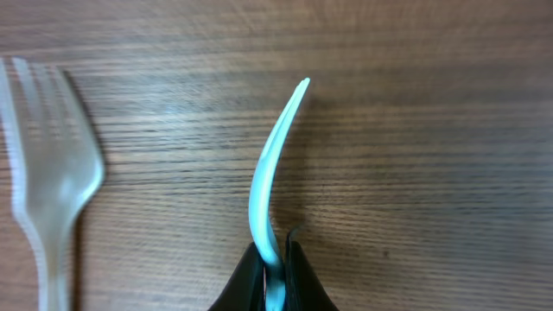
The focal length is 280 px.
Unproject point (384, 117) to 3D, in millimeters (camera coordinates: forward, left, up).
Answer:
(100, -38, 14)

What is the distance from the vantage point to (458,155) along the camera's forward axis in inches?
3.89

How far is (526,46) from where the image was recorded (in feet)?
0.312

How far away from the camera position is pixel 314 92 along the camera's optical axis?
0.335 ft

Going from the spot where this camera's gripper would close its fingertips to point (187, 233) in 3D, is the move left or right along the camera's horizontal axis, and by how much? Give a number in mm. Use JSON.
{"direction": "left", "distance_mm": 34}

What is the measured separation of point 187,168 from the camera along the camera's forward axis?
108 mm

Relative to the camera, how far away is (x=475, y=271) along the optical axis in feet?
0.329

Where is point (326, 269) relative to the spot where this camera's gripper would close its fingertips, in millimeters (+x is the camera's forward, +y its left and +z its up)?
(10, -19, -9)

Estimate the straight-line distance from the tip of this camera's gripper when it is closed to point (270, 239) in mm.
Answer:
7

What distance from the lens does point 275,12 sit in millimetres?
102

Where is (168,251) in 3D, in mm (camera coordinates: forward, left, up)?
(110, 43, -38)

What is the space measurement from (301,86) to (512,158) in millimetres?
79

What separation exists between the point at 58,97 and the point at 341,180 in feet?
0.374

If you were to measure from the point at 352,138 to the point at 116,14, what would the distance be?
0.102 meters

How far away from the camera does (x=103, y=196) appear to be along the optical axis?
111mm

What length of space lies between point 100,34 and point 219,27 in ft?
0.155

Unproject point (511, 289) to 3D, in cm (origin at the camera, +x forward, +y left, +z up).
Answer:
(10.0, -8.4, -4.8)

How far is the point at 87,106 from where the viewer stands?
0.360ft

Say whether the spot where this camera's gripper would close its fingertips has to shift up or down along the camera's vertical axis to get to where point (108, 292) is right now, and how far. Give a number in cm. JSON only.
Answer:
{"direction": "down", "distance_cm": 2.2}

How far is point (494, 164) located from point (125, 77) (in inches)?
5.51

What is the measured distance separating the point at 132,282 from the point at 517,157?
0.152m

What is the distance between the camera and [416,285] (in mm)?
102
